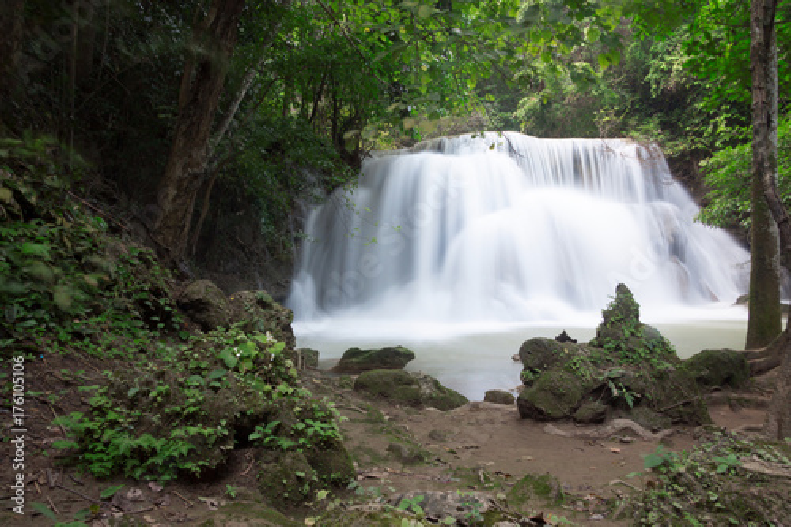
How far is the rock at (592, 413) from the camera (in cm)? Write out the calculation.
Edges: (572, 414), (608, 414)
True size ≈ 38.5 cm
Size in pixels = 608 - 572 = 36 px
Focal length ≈ 450 px
Distance from the camera = focal length · true size / size in pixels = 450 · 38.5 / 36 = 481.2 cm
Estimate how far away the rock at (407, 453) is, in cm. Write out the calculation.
Edges: (386, 450), (424, 456)
True size ≈ 32.4 cm
Size in pixels = √((424 - 386)² + (456 - 450)²) = 38 px
Distance from the camera = focal length · true size / size in pixels = 450 · 32.4 / 38 = 383.7 cm
